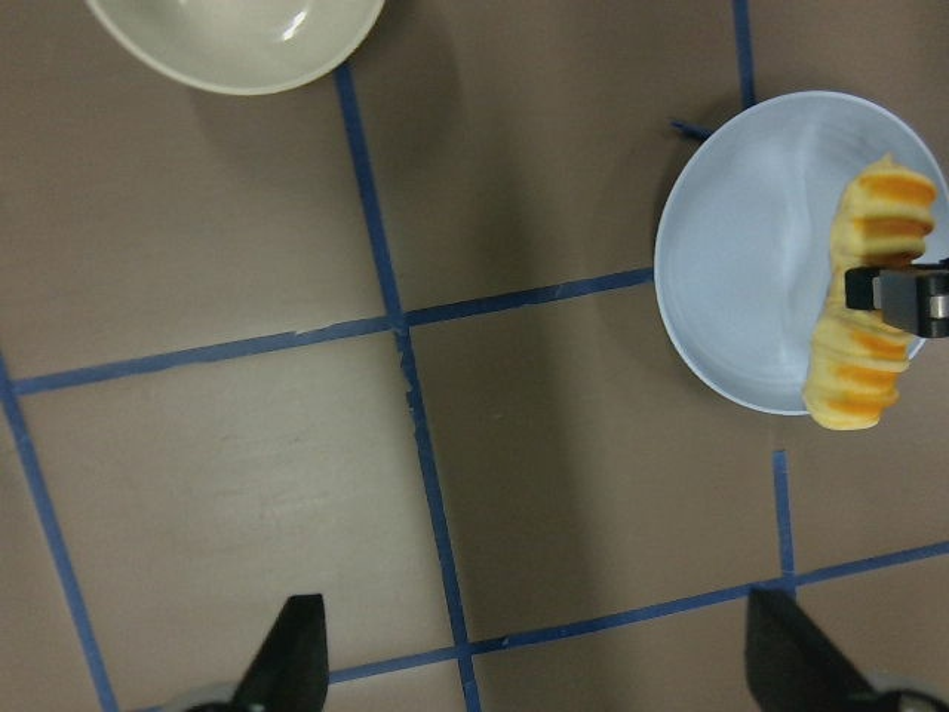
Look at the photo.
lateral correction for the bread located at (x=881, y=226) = right
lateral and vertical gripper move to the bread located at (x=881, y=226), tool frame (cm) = 19.2 to the right, 10.3 up
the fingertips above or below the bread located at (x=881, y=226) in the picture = below
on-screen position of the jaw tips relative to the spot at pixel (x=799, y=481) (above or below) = below
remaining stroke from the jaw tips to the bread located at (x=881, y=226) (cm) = 20.6
